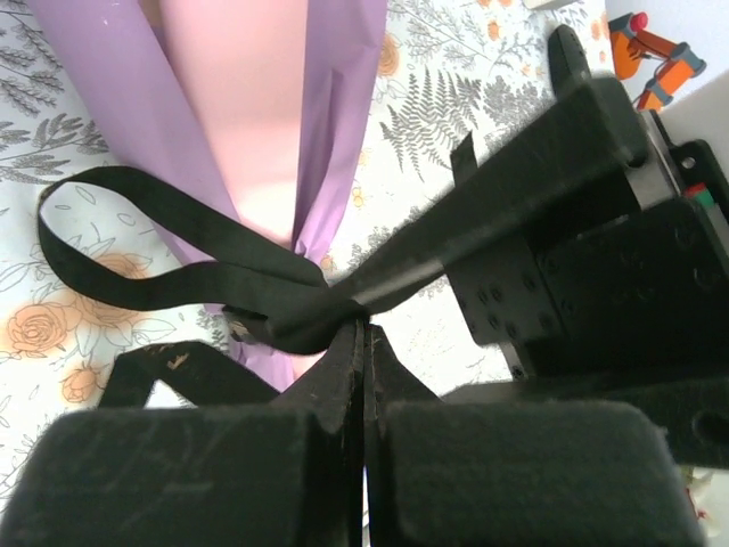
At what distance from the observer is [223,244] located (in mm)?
255

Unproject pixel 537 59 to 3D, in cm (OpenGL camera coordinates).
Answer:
(21.5, 26.1, -53.9)

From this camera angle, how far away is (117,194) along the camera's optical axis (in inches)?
10.51

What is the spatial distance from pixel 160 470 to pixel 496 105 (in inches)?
20.72

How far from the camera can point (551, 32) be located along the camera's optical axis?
1.827 ft

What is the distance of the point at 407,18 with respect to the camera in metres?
0.41

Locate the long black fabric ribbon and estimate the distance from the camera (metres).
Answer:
[171, 234], 0.252 metres

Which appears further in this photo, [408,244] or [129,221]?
[129,221]

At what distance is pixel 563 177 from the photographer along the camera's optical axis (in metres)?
0.11

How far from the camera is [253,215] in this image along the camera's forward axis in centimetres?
27.3

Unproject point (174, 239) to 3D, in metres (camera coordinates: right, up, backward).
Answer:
(-0.106, 0.020, -0.254)

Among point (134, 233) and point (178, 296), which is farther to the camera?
point (134, 233)

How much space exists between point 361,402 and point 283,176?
0.21 meters

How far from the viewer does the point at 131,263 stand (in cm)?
27.2

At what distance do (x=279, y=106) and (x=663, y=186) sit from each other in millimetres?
209

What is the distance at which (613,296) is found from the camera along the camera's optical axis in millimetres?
121

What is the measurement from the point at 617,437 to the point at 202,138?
250 mm

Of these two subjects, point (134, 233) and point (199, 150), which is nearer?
point (199, 150)
